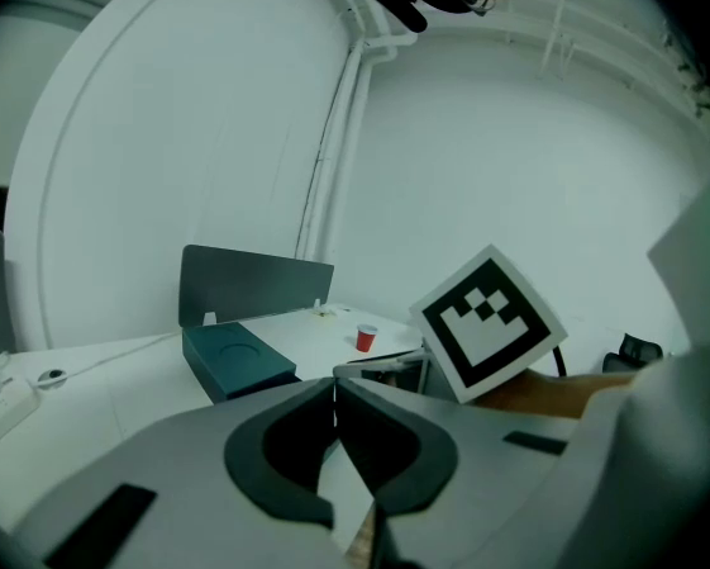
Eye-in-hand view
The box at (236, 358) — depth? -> It's 0.314 m away.
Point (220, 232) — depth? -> It's 0.567 m away.
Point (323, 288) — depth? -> It's 1.074 m away.
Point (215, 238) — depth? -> It's 0.556 m away.
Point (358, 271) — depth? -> It's 1.232 m away.
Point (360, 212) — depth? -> It's 1.205 m away.
